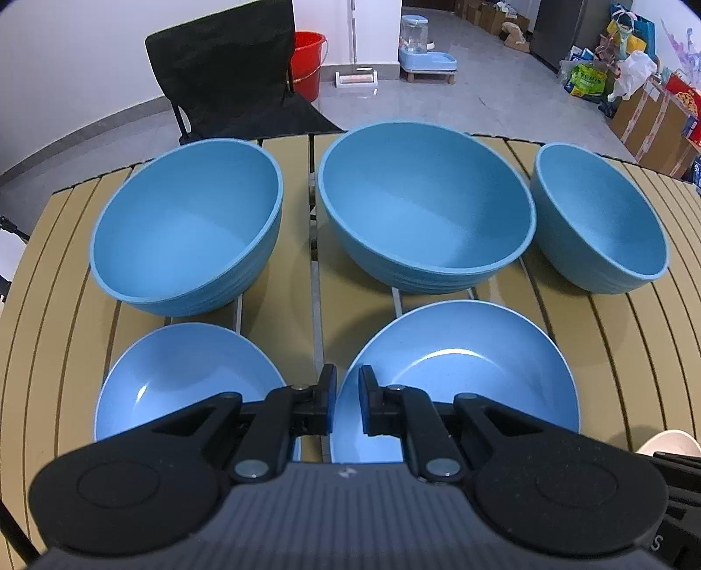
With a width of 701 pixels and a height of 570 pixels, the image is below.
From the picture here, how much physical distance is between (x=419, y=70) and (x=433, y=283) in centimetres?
161.3

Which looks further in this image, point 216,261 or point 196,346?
point 216,261

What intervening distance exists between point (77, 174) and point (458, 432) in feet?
6.249

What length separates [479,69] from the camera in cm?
157.3

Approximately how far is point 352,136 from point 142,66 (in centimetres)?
168.7

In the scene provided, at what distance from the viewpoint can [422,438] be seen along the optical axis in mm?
71

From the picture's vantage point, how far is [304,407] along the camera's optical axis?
100 millimetres

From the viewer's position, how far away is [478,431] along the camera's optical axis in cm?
7.3

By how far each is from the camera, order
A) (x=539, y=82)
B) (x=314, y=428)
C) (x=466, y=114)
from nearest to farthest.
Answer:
(x=314, y=428) < (x=466, y=114) < (x=539, y=82)

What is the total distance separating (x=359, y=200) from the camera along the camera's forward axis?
0.826 feet

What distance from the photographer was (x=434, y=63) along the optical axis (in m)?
1.302

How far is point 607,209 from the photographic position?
9.54 inches

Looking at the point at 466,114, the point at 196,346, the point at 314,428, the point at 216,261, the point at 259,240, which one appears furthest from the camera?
the point at 466,114

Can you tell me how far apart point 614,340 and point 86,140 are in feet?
7.640

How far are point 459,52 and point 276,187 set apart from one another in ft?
7.771

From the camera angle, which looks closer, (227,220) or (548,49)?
(227,220)

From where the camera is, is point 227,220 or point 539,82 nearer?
point 227,220

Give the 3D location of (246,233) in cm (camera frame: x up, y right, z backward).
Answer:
(5.1, -8.5, -26.1)

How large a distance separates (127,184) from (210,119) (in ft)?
2.033

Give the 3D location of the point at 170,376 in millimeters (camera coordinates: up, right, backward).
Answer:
(-55, -121, -197)

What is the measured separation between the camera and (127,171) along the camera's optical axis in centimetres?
33.9

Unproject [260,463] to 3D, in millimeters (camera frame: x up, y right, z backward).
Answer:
(-35, -18, -61)

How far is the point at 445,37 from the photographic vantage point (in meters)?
1.917
